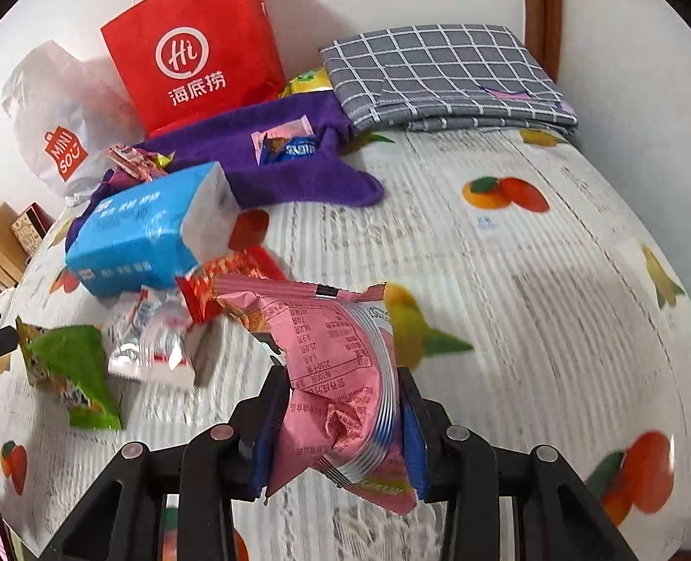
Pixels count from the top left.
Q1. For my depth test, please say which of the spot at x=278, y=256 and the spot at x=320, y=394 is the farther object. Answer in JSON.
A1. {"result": "spot at x=278, y=256"}

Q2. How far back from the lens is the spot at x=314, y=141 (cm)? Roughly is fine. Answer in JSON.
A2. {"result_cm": 29}

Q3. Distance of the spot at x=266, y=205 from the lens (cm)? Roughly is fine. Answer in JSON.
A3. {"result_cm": 26}

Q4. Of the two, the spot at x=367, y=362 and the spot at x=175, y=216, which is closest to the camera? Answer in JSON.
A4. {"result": "spot at x=367, y=362"}

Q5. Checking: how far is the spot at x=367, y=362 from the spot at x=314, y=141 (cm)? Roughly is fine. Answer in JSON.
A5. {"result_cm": 26}

